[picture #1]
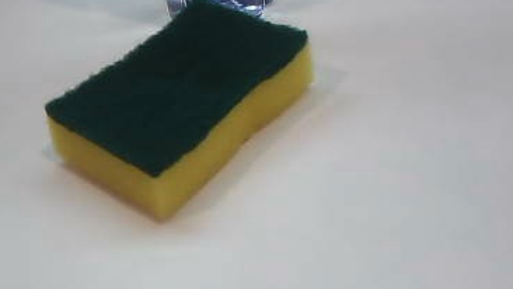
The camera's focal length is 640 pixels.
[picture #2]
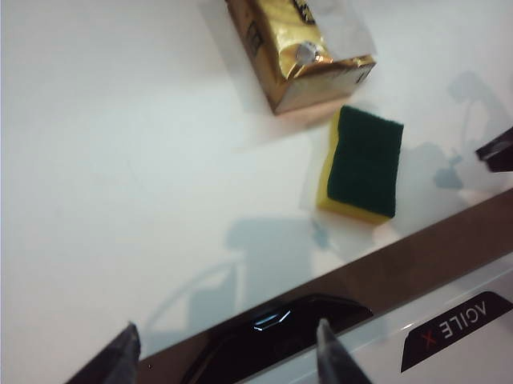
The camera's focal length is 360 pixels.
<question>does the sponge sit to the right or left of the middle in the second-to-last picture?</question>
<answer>left</answer>
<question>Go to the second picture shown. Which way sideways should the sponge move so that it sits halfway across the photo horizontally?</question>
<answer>left</answer>
